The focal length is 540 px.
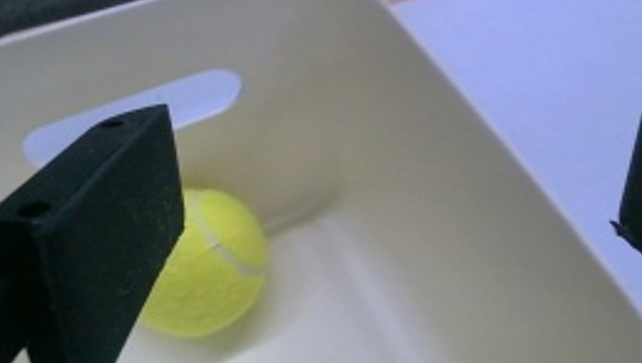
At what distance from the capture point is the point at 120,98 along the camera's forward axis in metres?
0.206

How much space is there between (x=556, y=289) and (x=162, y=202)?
0.381 feet

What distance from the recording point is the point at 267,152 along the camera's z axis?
0.856 feet

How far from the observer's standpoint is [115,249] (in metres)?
0.080

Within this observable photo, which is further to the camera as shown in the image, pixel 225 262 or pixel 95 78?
pixel 225 262

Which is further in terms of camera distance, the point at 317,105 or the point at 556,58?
the point at 556,58

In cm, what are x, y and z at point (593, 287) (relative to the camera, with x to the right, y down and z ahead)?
(7.2, 2.8, 13.6)

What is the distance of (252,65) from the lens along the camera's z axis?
219mm

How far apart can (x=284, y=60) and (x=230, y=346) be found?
0.137 m

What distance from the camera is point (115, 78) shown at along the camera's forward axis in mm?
199

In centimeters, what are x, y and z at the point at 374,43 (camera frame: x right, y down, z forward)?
(1.9, -4.9, 19.0)

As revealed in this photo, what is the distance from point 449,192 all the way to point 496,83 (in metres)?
0.181

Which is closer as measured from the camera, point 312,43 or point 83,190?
point 83,190

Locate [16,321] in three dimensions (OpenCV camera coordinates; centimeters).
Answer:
(-3.7, 1.7, 6.9)

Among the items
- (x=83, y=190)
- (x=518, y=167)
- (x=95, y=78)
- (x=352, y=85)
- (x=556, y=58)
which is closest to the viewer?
(x=83, y=190)

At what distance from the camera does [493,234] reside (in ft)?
0.574

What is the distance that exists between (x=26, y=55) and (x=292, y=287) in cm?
15.7

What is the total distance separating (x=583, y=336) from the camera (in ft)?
0.489

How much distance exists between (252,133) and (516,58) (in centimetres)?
20.6

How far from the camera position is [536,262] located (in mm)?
157

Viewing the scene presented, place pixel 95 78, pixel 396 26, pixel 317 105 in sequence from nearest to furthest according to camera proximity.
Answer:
pixel 396 26
pixel 95 78
pixel 317 105

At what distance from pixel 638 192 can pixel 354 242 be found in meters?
0.203

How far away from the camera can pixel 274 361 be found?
0.846 ft
